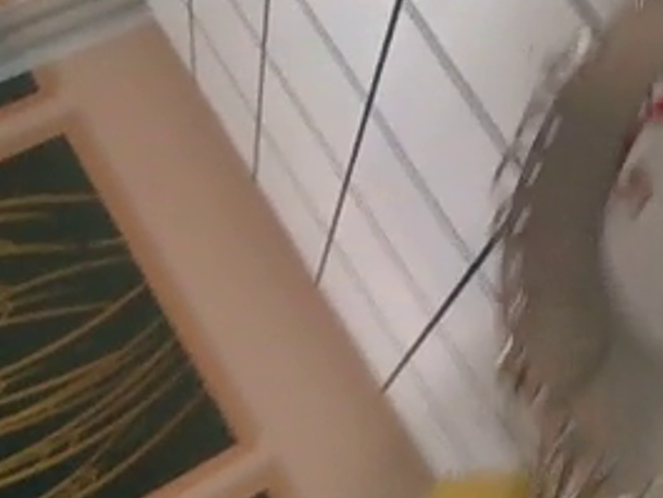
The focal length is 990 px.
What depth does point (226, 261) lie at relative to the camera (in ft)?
2.780

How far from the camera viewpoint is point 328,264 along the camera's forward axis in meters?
0.733

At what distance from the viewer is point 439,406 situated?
65.6 cm

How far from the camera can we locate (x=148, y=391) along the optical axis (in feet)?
2.667

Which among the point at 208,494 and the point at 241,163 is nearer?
the point at 208,494

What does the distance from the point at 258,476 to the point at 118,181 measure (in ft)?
0.909

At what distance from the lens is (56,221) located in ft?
2.802

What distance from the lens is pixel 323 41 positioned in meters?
0.522

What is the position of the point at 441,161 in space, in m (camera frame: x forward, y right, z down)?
(0.459, 0.052, -0.041)

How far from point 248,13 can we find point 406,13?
0.221 meters

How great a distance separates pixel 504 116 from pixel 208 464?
1.627ft

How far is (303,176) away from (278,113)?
0.049 metres

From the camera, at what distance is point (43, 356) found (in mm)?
817

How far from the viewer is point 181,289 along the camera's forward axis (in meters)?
0.840

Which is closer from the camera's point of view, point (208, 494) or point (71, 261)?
point (208, 494)

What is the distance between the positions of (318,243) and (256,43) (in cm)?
16.7

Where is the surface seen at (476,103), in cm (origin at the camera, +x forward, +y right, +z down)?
(39.9, 5.9, -5.9)

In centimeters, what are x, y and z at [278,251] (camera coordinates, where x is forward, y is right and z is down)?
(84.9, -4.3, 0.2)

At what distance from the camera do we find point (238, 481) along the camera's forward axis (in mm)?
793

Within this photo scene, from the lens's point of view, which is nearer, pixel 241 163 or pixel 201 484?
pixel 201 484

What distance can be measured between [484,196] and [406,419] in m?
0.354
